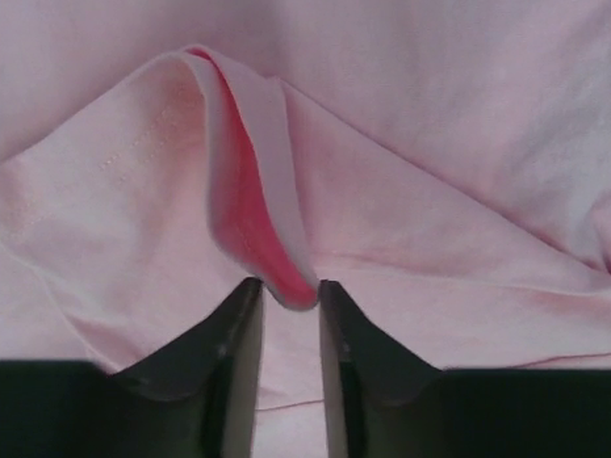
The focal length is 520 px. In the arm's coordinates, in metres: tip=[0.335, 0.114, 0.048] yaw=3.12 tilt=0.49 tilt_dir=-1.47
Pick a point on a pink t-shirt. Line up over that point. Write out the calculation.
Pink t-shirt: pixel (256, 218)
Where the gripper would land: (288, 287)
Error right in the picture: about -0.009 m
Error up in the picture: about 0.019 m
Picture right, in the arm's axes = (cos(yaw), sin(yaw)) = (cos(3.12), sin(3.12)) = (-1.000, 0.022)
Picture up, in the arm's axes = (-sin(yaw), cos(yaw)) = (-0.022, -1.000)
Move = error right * picture right + error up * picture up = -0.009 * (-1.000, 0.022) + 0.019 * (-0.022, -1.000) = (0.009, -0.019) m
New position = tip + move = (0.335, 0.114) + (0.009, -0.019) = (0.344, 0.095) m
Length of the move = sqrt(0.009^2 + (-0.019)^2) = 0.021 m
Already lined up (within 0.02 m)? 0.021 >= 0.02, so no
